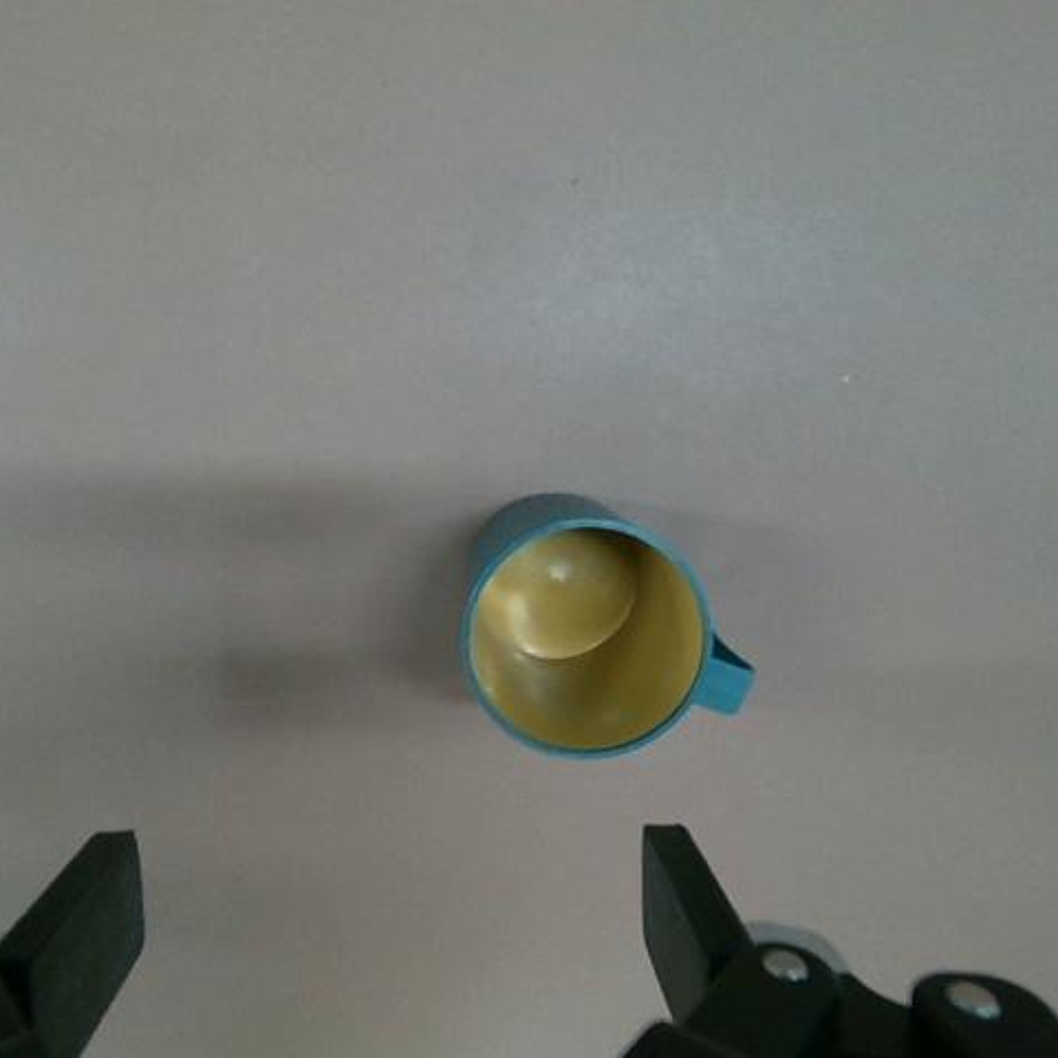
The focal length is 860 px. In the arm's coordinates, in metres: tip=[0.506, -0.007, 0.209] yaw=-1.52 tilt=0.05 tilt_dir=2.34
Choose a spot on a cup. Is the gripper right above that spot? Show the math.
Cup: pixel (587, 629)
Spot straight below the gripper: (438, 595)
Gap right in the picture ≈ 0.064 m
Gap up in the picture ≈ -0.014 m
Picture right, in the arm's axes = (cos(yaw), sin(yaw)) = (cos(-1.52), sin(-1.52)) = (0.051, -0.999)
Picture up, in the arm's axes = (-sin(yaw), cos(yaw)) = (0.999, 0.051)
Move = gap right * picture right + gap up * picture up = 0.064 * (0.051, -0.999) + (-0.014) * (0.999, 0.051) = (-0.011, -0.065) m
New position = tip + move = (0.506, -0.007) + (-0.011, -0.065) = (0.495, -0.072) m
Distance to move = sqrt((-0.011)^2 + (-0.065)^2) = 0.066 m
Lined up (within 0.02 m)? 0.066 >= 0.02, so no
